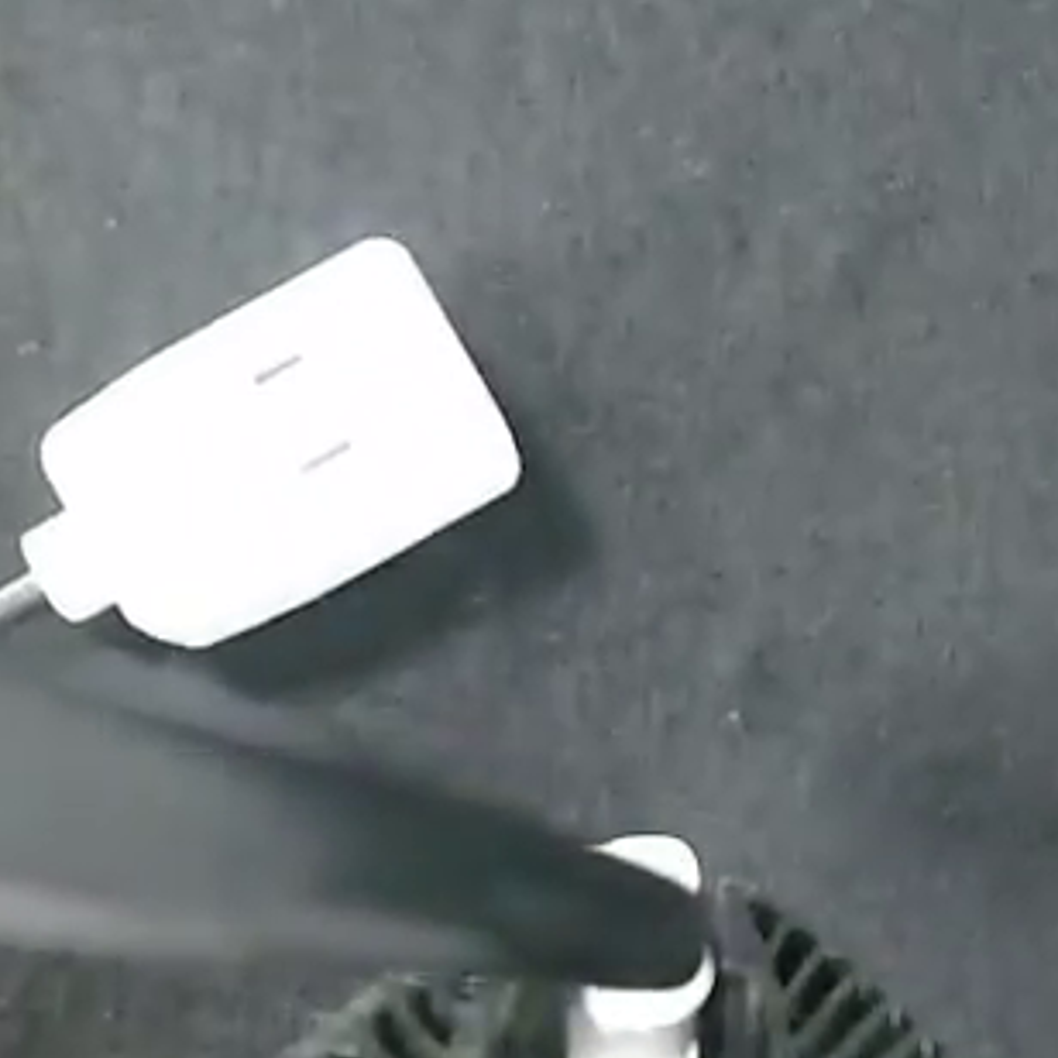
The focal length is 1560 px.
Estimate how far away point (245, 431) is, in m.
0.174
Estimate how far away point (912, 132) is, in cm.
20.4
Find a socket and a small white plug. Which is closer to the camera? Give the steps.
Socket: at (276, 448), depth ≈ 17.4 cm
Small white plug: at (626, 1021), depth ≈ 12.1 cm
Compare the depths: 12.1 < 17.4
Closer: small white plug
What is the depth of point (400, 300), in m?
0.176
